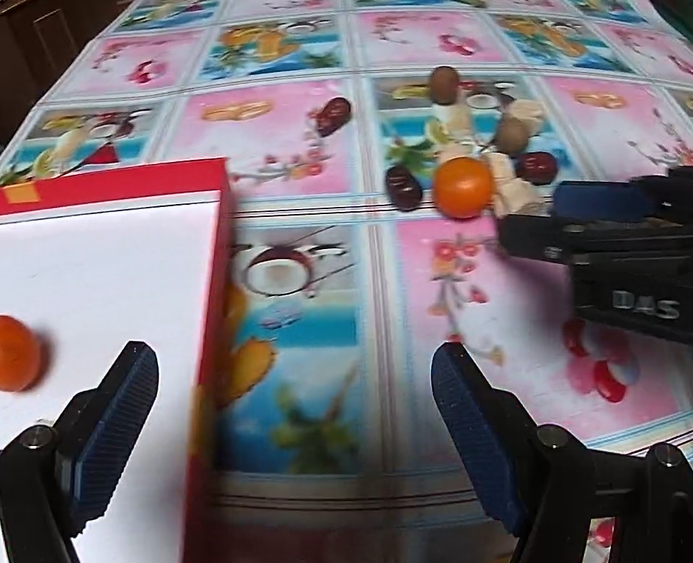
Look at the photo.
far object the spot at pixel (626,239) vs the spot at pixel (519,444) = the spot at pixel (626,239)
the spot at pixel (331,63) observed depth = 33.1 centimeters
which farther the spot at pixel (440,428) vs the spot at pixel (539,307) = the spot at pixel (539,307)
